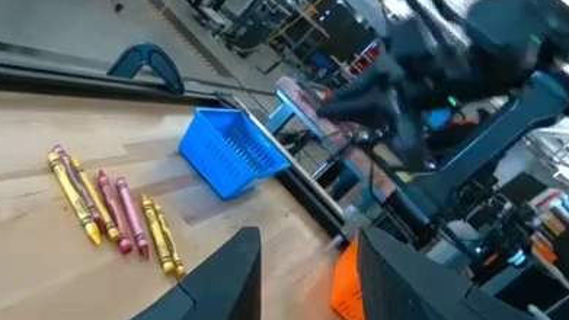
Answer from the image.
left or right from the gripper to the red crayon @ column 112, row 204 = left
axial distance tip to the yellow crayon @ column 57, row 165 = 0.258 m
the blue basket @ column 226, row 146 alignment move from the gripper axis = 0.065 m left; 0.105 m down
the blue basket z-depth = 0.548 m
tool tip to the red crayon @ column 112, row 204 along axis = 0.261 m
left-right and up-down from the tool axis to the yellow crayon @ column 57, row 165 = 0.183 m left; 0.069 m down
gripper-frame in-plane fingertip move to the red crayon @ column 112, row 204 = 0.144 m left; 0.105 m down
